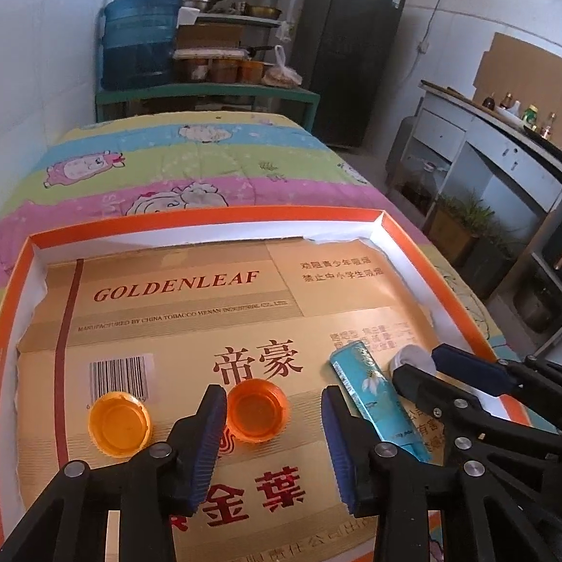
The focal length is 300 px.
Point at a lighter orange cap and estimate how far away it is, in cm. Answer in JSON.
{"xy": [120, 423], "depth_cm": 11.9}
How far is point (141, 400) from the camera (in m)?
0.134
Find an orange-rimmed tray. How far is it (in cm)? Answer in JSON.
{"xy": [204, 218], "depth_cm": 20.6}
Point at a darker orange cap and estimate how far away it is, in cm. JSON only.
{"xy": [258, 416], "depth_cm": 14.0}
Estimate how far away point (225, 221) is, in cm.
21.4
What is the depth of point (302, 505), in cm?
12.1
